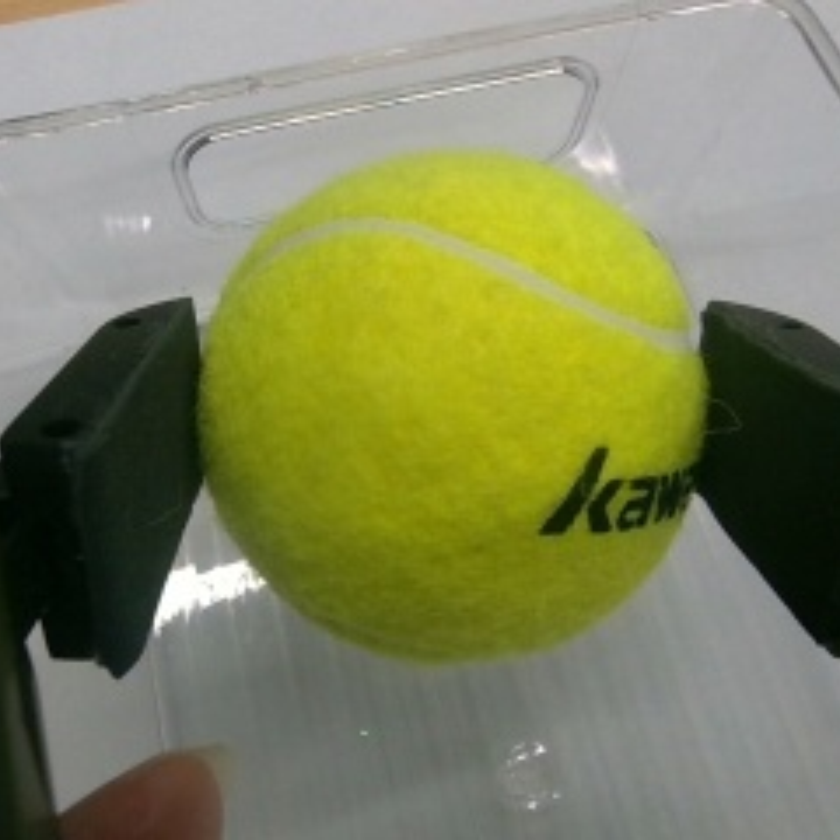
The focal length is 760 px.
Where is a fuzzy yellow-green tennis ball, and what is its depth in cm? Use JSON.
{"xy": [453, 411], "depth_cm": 6.6}
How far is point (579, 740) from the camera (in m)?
0.17
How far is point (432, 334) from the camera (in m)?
0.07
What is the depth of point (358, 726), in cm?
16.5
